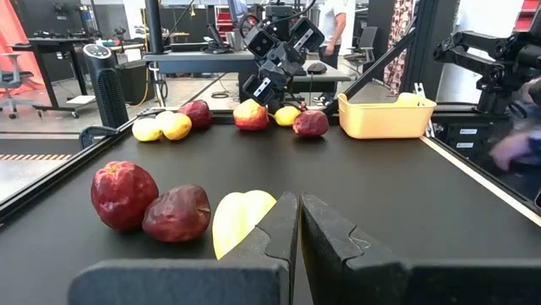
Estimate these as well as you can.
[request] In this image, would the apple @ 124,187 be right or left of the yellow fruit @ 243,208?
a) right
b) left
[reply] b
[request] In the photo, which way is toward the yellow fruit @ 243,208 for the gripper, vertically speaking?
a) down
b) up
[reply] a
